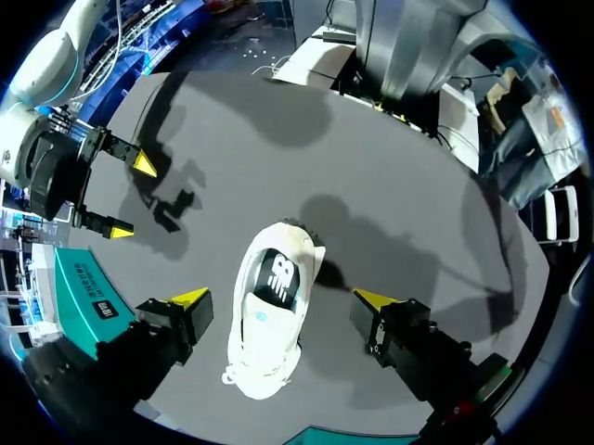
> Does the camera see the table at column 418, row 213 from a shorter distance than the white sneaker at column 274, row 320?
no
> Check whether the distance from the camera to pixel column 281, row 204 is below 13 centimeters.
no
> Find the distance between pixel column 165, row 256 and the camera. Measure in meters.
roughly 0.318 meters
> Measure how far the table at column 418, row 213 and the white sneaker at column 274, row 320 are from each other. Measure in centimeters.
roughly 26.1 centimeters
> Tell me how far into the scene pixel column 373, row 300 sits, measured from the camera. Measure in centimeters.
roughly 8.4 centimeters
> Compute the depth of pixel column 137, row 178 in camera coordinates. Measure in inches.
roughly 13.9 inches
